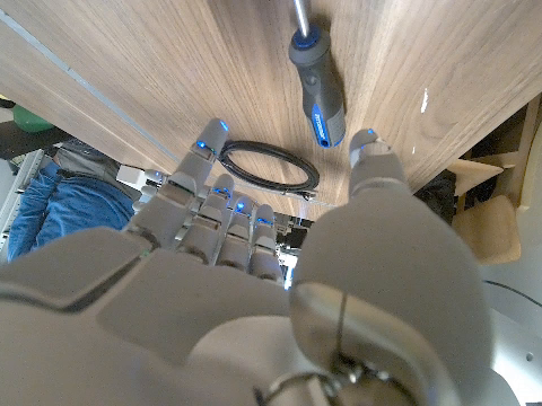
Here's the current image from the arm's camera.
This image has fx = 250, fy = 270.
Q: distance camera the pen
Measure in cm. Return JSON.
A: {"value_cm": null}
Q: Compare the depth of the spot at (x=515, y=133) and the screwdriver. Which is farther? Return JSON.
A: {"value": "spot at (x=515, y=133)"}
